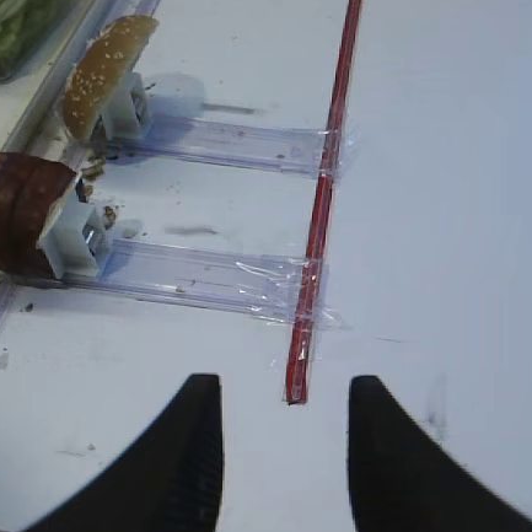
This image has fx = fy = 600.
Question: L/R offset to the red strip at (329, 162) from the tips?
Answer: Right by 1.2 in.

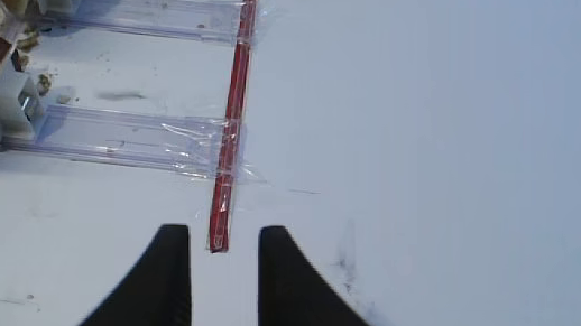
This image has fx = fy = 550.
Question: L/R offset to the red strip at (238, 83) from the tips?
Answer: Right by 0.4 in.

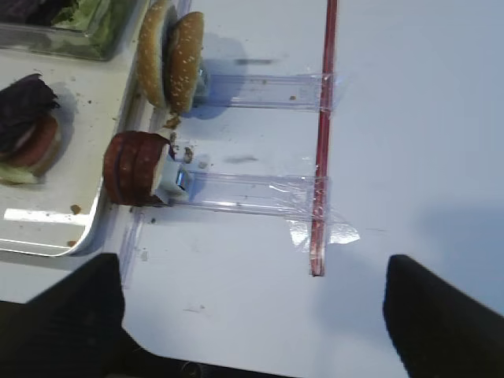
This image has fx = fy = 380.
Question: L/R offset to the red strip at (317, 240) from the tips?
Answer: Right by 2.2 in.

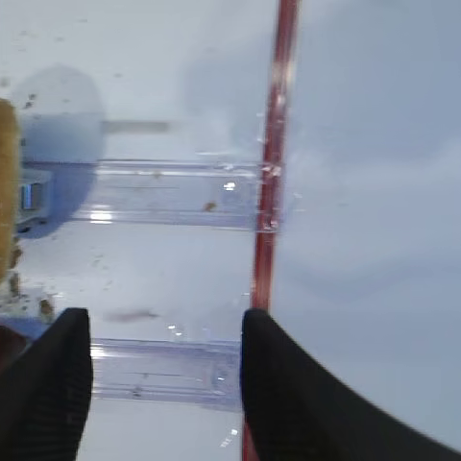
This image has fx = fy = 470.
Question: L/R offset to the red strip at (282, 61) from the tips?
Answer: Right by 2.4 in.

